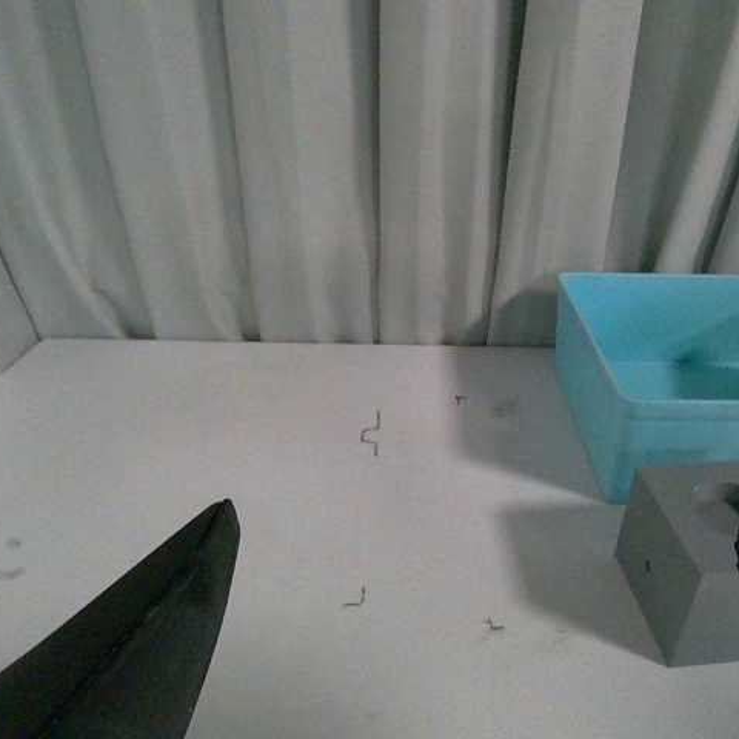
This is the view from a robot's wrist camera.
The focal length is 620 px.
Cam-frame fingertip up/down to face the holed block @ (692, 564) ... down
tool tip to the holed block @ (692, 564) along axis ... 15.4 centimeters
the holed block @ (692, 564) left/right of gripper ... right
